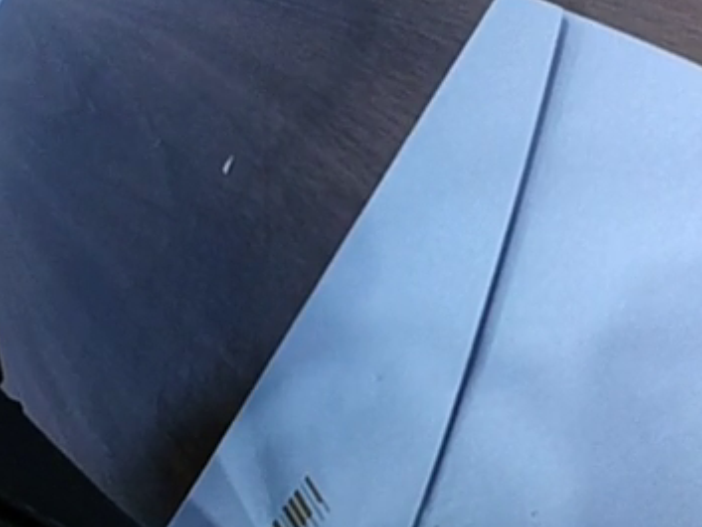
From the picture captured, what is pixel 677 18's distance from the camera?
0.10 m

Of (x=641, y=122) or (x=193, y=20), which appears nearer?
(x=641, y=122)

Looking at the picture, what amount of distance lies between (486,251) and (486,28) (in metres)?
0.04

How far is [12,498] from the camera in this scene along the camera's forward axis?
8.9cm

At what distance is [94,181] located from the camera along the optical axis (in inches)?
8.40

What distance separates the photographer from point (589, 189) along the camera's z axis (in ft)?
0.33

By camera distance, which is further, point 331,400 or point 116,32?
point 116,32

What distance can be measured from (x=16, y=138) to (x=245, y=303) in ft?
0.67

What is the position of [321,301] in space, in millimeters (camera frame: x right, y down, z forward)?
(-6, 7, 131)

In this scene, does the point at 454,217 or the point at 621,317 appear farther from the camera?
the point at 454,217

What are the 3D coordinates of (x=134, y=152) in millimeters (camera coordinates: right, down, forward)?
(-66, -35, 199)

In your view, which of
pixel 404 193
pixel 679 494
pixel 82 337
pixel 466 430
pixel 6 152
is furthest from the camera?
pixel 6 152

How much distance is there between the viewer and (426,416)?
0.11 m

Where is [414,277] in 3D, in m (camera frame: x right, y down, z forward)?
(0.011, 0.002, 0.117)

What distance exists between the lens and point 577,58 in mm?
107

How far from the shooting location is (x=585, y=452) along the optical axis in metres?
0.09

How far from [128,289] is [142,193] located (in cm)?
2.8

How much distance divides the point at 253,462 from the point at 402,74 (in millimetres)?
84

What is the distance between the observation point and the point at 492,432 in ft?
0.32

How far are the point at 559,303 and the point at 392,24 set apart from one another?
0.243 ft

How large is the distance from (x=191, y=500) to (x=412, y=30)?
112 mm

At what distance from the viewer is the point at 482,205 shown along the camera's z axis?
112 mm

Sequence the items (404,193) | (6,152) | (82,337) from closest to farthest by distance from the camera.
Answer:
1. (404,193)
2. (82,337)
3. (6,152)
